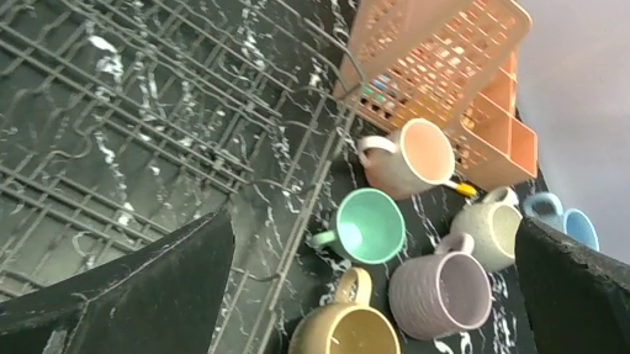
If a spotlight sweeping sideways lit the lilac mug first and then the blue cup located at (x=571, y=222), which way was it moving, left or right?
=> right
Interpolating halfway from the lilac mug toward the blue cup, is the new point to the right or left of where you started?
=> right
